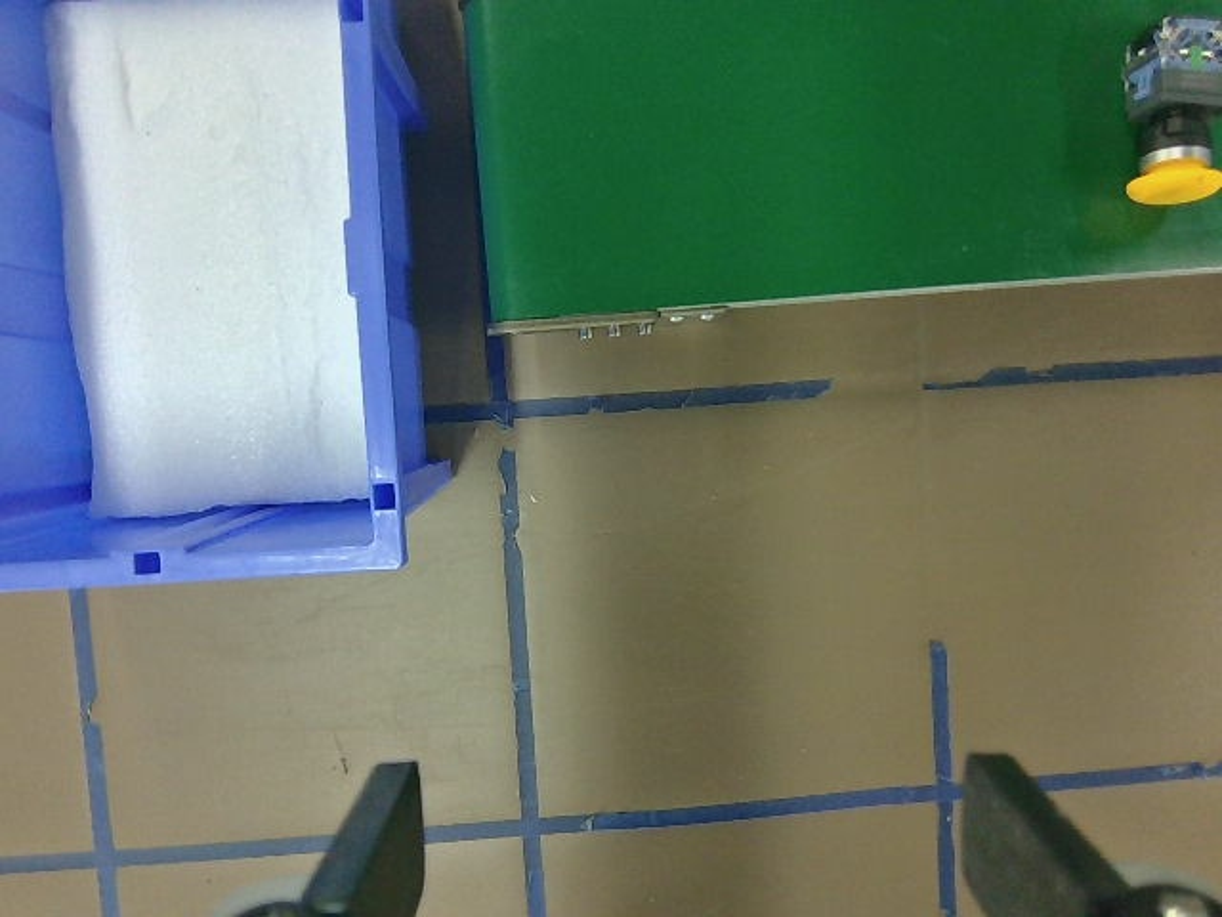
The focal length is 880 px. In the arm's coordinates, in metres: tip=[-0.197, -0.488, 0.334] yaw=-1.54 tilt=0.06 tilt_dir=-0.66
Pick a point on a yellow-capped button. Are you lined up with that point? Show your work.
Yellow-capped button: at (1177, 180)
Where the gripper would land: (616, 528)
Error right in the image ≈ 0.256 m
Error up in the image ≈ 0.168 m
Image right, in the arm's axes = (cos(yaw), sin(yaw)) = (cos(-1.54), sin(-1.54)) = (0.031, -1.000)
Image up, in the arm's axes = (-sin(yaw), cos(yaw)) = (1.000, 0.031)
Move = error right × image right + error up × image up = 0.256 × (0.031, -1.000) + 0.168 × (1.000, 0.031) = (0.176, -0.251) m
Target = tip + move = (-0.197, -0.488) + (0.176, -0.251) = (-0.021, -0.739) m
Length of the move = √(0.176² + (-0.251)²) = 0.307 m
Lined up (within 0.02 m)? 0.307 ≥ 0.02, so no
